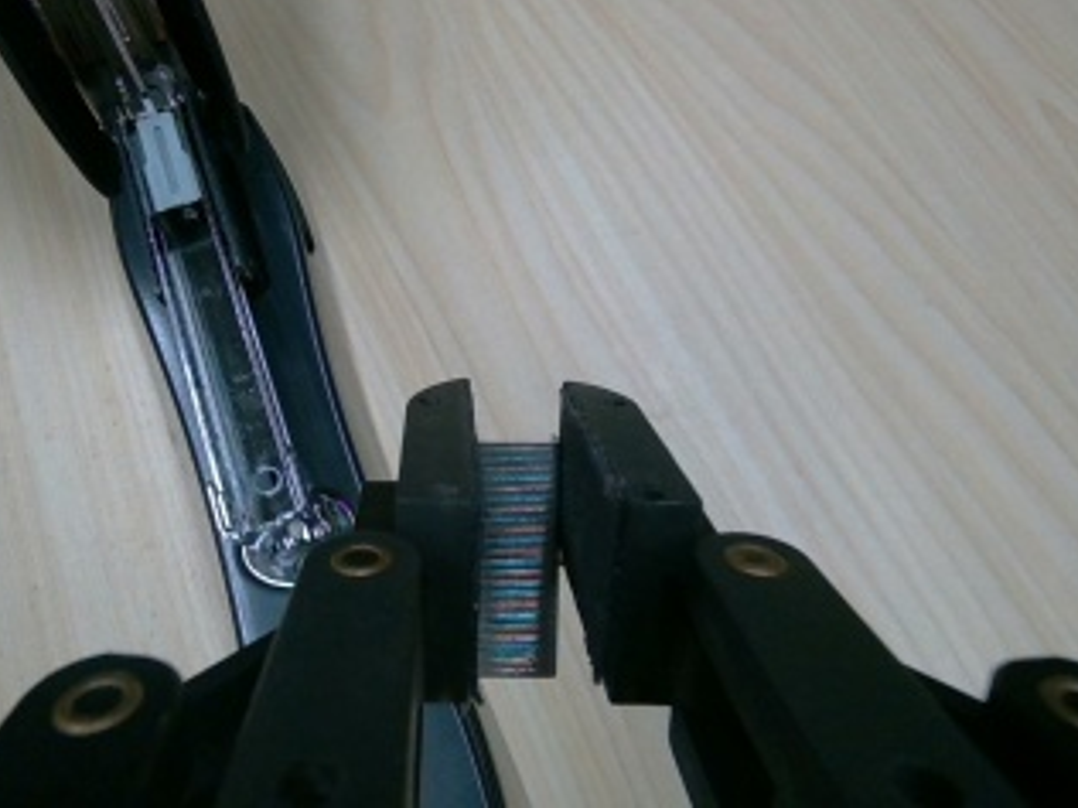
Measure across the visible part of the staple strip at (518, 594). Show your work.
True span ≈ 3.0 cm
Edge pixels: (518, 444), (518, 676)
Span in the image = 676 - 444 = 232 px
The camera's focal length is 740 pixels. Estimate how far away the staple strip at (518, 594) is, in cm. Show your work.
Distance = focal length * true span / span in the image = 740 * 3.0 / 232 = 9.6 cm
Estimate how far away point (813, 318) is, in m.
0.210
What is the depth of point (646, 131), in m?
0.232
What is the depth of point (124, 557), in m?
0.195
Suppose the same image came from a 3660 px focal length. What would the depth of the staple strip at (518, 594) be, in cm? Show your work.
Distance = focal length * true span / span in the image = 3660 * 3.0 / 232 = 47.3 cm
